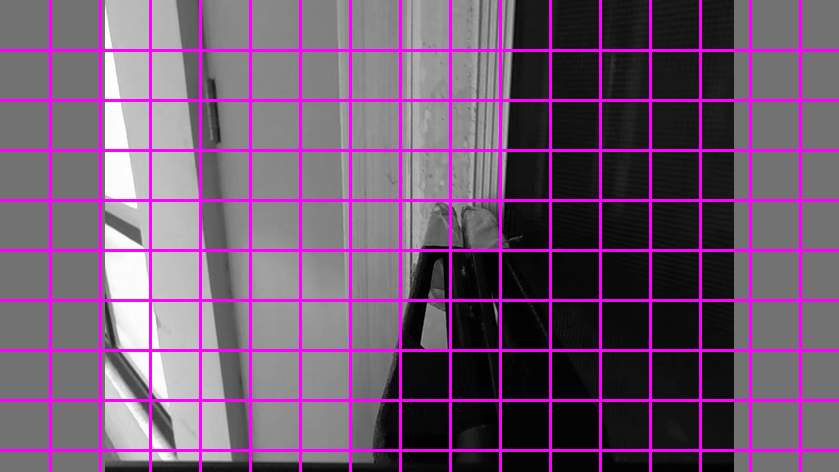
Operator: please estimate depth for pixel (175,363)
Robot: Around 85.7 cm
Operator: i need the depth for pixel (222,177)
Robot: Around 55.3 cm
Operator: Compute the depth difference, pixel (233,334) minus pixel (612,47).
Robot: Around 46.8 cm
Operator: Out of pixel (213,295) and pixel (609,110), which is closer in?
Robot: Pixel (609,110)
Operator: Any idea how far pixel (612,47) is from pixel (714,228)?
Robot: Around 9.1 cm
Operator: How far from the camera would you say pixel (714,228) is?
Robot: Around 17.1 cm
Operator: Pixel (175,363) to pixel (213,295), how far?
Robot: Around 31.9 cm
